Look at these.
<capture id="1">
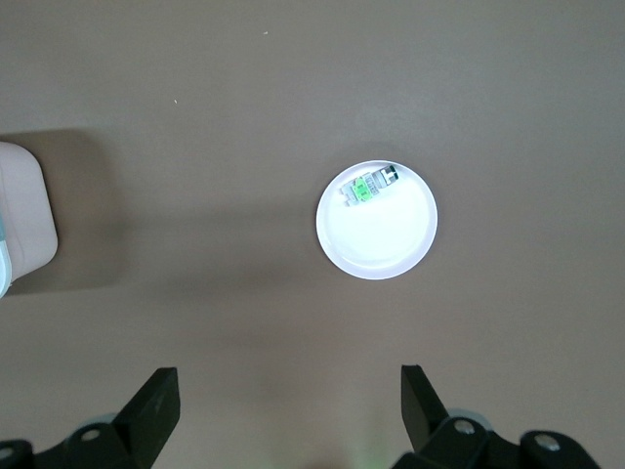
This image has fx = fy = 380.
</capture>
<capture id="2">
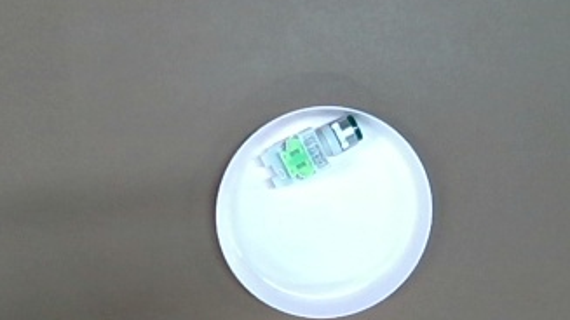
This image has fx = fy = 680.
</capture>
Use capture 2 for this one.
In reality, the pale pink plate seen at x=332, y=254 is 19 cm wide.
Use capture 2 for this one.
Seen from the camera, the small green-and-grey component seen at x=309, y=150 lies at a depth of 55 cm.
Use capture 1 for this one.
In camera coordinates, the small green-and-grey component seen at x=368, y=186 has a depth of 55 cm.
